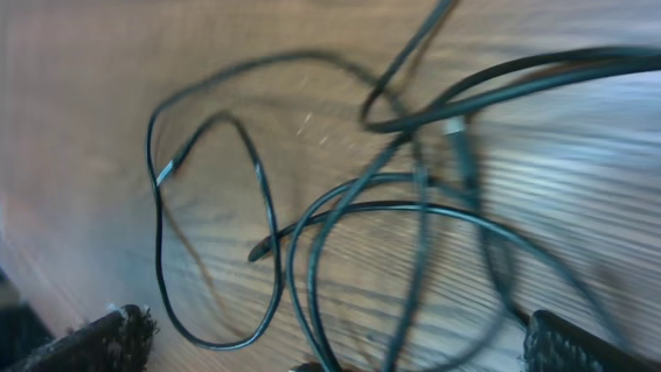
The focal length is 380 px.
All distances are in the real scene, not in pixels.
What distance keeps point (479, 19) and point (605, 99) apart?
2.63 inches

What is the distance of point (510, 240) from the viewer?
0.168 m

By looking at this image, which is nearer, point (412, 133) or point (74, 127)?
point (412, 133)

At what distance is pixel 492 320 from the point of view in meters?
0.173

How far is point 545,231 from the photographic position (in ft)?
0.522

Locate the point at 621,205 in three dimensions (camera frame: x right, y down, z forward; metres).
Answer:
(0.114, 0.008, 0.143)

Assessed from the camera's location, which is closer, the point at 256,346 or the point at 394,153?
the point at 394,153

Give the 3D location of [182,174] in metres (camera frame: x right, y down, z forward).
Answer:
(-0.126, -0.010, 0.329)

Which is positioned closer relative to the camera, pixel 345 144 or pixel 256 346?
pixel 345 144

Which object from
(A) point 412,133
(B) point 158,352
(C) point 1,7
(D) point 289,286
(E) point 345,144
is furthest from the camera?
(C) point 1,7

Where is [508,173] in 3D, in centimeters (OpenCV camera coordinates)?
(8.1, -0.6, 16.9)

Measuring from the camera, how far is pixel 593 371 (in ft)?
0.225

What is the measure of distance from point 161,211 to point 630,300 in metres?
0.343

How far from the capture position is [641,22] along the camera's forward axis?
0.140 m

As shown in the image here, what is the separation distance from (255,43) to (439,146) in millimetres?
160

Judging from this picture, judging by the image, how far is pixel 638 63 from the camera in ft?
0.460

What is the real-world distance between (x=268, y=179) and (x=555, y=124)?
0.177m

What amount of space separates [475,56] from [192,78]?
0.236 metres

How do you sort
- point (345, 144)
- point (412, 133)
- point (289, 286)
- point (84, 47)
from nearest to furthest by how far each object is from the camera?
point (412, 133)
point (345, 144)
point (289, 286)
point (84, 47)

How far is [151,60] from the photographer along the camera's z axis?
361 millimetres

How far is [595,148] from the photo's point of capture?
14.8 centimetres

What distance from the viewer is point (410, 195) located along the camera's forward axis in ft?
0.651

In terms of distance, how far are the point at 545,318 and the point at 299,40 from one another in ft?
0.709
